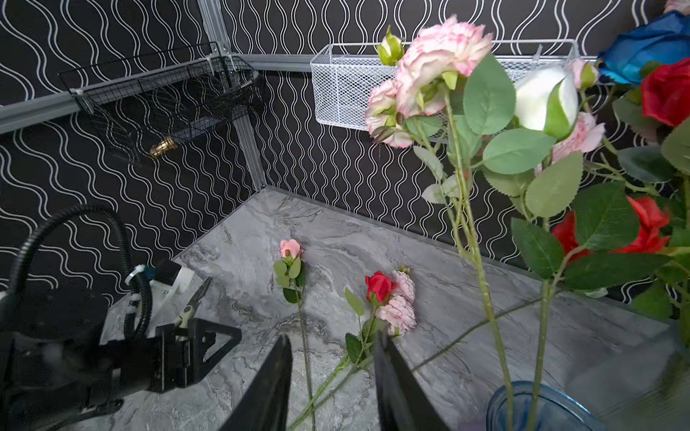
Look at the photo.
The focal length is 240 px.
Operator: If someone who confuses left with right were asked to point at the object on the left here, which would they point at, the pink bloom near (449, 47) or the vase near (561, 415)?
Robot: the vase
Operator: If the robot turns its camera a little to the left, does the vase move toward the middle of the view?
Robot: no
